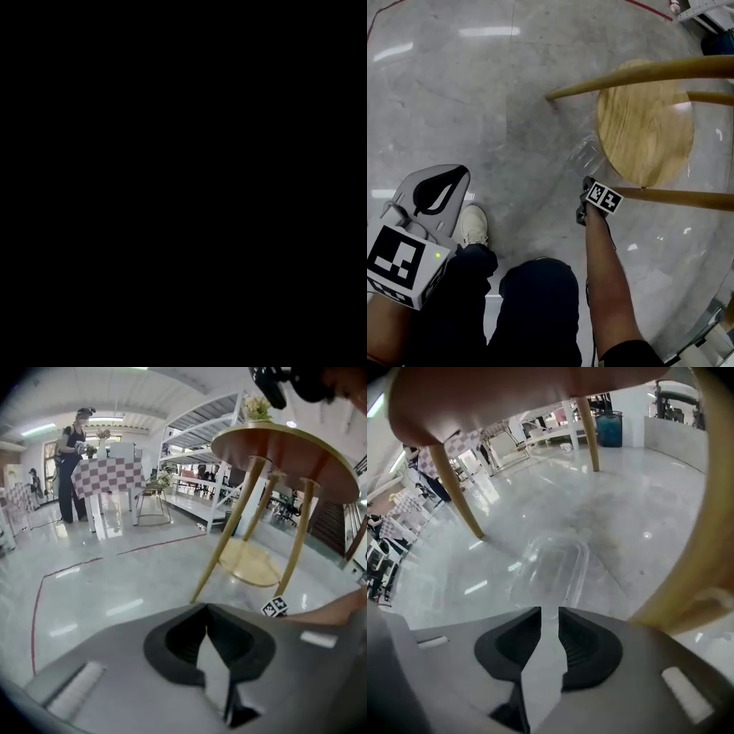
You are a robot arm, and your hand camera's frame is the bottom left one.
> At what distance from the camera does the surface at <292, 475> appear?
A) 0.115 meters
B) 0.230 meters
B
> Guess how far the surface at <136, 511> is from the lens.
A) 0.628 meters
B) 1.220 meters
B
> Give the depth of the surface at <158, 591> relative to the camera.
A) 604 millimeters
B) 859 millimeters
A
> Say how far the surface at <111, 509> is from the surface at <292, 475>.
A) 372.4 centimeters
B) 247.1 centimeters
B
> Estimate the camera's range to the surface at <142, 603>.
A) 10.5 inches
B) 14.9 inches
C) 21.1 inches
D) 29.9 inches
C
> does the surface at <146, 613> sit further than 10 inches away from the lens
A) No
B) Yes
B
